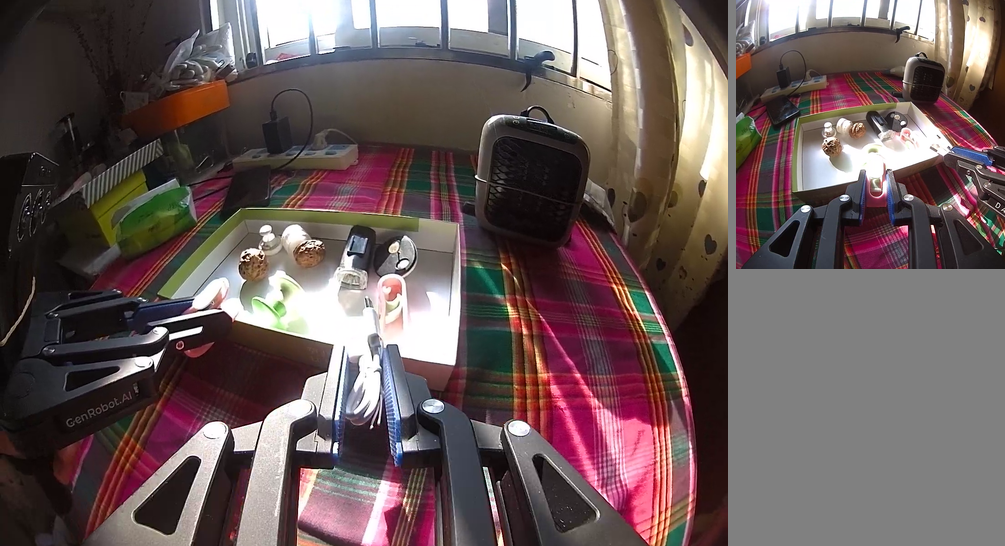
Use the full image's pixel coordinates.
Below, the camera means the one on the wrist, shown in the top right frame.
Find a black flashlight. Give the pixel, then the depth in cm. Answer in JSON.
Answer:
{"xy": [879, 126], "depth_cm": 22.7}

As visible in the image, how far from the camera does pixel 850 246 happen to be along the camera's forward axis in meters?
0.105

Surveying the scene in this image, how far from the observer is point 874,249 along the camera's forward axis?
104mm

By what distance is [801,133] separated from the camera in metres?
0.213

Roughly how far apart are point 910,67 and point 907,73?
2.0 cm

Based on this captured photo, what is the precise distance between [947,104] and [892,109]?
0.251 metres

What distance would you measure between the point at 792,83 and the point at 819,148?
0.333 metres

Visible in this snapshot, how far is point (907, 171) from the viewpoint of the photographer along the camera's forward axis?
16.3 cm

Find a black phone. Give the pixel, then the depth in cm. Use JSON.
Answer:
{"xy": [782, 110], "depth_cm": 27.6}

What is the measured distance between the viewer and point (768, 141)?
209 mm

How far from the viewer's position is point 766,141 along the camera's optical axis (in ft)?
0.685

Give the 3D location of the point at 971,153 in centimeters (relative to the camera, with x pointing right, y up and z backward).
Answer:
(12.3, -2.2, -11.8)

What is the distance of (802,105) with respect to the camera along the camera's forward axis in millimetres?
306

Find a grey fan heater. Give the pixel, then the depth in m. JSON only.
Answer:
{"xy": [923, 81], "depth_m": 0.293}

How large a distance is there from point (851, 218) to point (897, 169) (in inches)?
3.71

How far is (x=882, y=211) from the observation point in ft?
0.465

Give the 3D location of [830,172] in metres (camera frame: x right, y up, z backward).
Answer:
(-0.059, -0.055, -0.177)

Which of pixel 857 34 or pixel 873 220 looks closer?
pixel 873 220

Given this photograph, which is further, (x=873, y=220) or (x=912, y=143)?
(x=912, y=143)

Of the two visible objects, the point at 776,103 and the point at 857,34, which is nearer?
the point at 776,103
